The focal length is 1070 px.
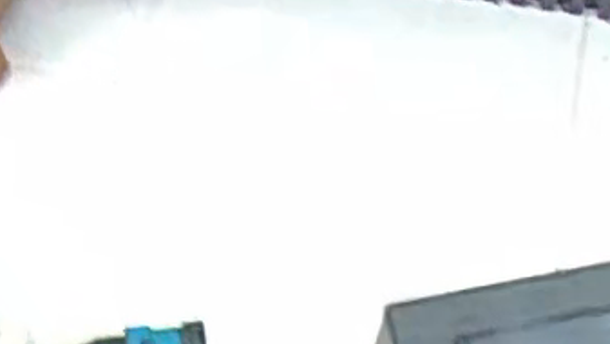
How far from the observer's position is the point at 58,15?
1631mm

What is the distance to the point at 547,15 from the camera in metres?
1.507

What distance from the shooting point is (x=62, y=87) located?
1.617 metres

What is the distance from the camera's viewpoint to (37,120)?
1.636m

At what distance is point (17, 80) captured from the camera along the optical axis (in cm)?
157.7

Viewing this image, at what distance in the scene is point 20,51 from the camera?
1.569 metres

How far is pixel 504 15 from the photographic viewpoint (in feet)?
5.028
